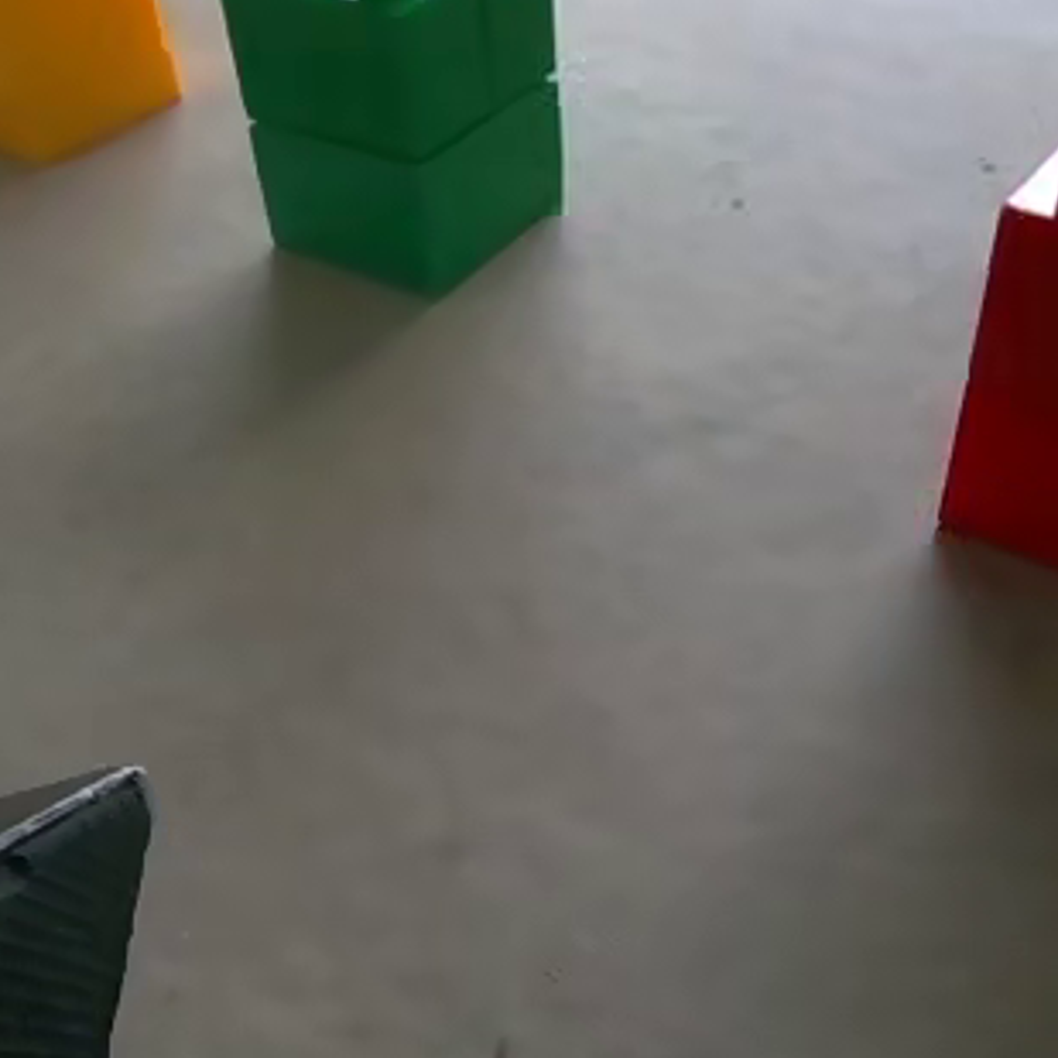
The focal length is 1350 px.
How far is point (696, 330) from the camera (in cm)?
18.6
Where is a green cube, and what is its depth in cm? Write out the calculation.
Pixel: (412, 224)
Edges: (272, 217), (560, 179)
Apparent size = √((560 - 272)² + (217 - 179)²) = 290 px
Real size ≈ 4.5 cm
Distance from the camera = focal length · real size / apparent size = 1350 · 4.5 / 290 = 20.9 cm
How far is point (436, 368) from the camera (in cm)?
18.6
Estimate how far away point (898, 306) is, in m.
0.18
